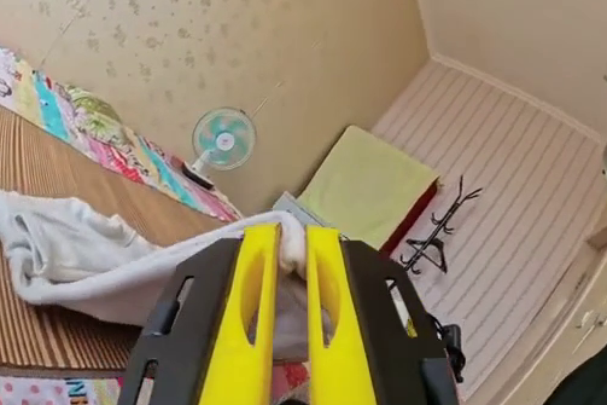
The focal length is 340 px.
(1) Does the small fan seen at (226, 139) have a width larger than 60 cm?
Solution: no
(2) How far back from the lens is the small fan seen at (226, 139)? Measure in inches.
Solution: around 80.6 in
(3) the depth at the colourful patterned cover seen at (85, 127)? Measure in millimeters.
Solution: around 1295 mm
